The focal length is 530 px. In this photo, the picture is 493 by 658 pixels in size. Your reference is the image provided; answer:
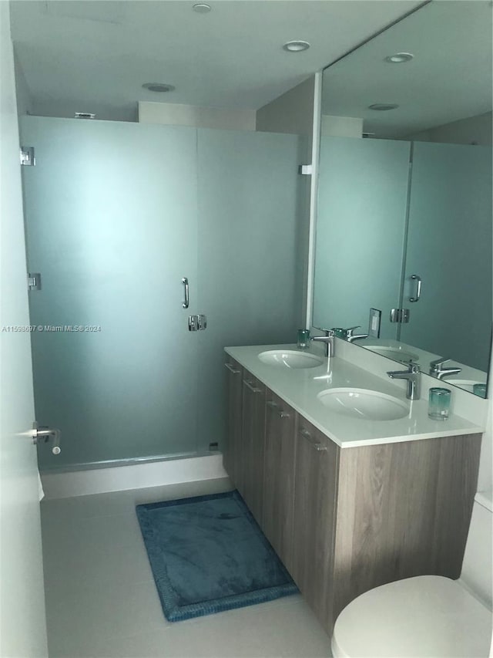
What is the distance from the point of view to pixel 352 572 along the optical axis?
1814mm

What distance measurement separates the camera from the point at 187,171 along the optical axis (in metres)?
3.10

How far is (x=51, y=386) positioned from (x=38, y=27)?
71.2 inches

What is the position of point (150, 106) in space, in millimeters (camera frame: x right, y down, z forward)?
(-664, -1537, 3701)

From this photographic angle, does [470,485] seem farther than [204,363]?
No

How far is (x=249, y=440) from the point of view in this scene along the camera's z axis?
2.73 m

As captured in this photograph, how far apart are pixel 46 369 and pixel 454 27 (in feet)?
8.40

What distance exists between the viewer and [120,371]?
3154 mm

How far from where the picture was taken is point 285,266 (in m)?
3.31

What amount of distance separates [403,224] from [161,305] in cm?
148

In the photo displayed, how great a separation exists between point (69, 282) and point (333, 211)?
152 cm

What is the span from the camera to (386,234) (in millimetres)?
2467

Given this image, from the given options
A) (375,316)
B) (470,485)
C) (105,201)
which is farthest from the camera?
(105,201)

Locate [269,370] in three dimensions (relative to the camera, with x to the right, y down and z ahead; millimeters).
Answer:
(109, 200, 2568)

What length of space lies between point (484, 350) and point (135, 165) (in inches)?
83.0

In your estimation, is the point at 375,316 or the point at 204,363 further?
the point at 204,363

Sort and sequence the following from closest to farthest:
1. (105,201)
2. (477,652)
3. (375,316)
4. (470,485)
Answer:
(477,652), (470,485), (375,316), (105,201)

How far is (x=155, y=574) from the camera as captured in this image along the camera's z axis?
94.7 inches

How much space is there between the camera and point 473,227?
6.18 feet

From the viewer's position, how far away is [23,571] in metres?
1.24

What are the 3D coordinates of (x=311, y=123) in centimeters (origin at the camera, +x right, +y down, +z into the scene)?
(37, -116, 303)

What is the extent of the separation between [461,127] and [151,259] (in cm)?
181

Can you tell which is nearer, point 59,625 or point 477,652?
point 477,652
